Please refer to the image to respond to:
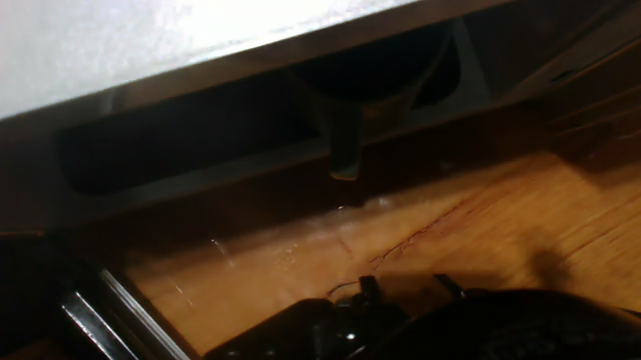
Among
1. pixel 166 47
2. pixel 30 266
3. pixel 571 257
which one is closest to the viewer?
pixel 166 47

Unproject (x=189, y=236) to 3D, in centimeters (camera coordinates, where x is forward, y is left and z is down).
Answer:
(35.1, 10.6, 4.2)

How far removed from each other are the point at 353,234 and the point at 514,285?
0.416 feet

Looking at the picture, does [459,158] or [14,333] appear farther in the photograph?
[459,158]

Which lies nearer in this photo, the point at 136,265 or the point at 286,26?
the point at 286,26

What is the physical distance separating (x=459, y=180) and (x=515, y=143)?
5.2 cm

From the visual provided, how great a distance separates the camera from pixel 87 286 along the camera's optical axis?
0.299 meters

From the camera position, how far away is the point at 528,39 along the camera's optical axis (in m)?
0.230

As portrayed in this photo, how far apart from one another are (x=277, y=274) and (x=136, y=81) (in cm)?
27.7

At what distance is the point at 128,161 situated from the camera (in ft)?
1.005

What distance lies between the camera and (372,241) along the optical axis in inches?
13.68

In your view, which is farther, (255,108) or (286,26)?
(255,108)

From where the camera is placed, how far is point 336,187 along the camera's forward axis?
1.152 ft

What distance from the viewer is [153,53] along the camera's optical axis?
0.085m

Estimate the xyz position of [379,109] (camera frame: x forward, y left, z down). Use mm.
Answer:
(208, -24, -33)

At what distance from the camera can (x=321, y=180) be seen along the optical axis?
1.154 feet

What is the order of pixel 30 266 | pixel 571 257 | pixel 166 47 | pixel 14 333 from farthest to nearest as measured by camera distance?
pixel 571 257
pixel 30 266
pixel 14 333
pixel 166 47

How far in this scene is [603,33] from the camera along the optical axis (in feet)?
0.624

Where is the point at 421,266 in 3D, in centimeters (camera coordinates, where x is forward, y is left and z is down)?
(34.5, -7.2, 6.5)

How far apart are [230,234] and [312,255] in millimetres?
66

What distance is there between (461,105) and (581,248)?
0.150m

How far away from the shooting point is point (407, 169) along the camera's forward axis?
0.351 metres
